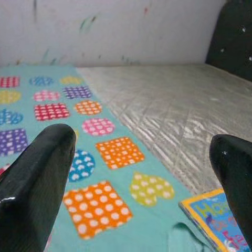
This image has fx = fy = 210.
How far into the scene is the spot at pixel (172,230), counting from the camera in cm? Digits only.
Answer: 44.4
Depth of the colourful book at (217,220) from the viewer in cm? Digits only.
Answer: 48.1
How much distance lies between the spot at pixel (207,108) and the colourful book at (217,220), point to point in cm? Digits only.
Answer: 67.0
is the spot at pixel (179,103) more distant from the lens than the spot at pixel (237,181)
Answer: yes
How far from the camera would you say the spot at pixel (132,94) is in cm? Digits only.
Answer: 109.1
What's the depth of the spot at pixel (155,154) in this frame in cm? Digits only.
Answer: 68.6
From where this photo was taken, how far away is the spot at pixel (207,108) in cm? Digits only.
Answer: 104.9
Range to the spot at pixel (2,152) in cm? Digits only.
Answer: 60.5
